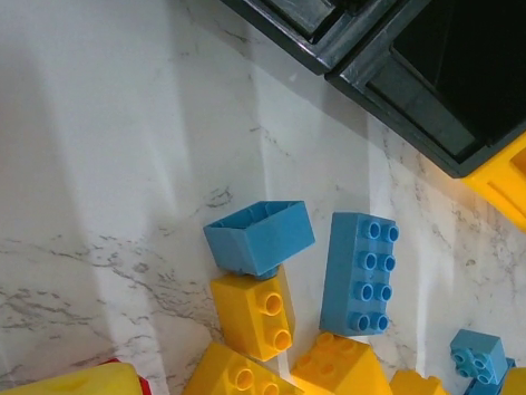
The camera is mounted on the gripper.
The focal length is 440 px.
1. If this photo is mirrored horizontally, which side of the long blue brick at (359, 272) will the yellow brick at (253, 310) be on, right or left?
Right
2. After a horizontal flip of the picture, which one should I tell a viewer is the leftmost, the long blue brick at (359, 272) or the yellow brick at (253, 310)?
The long blue brick
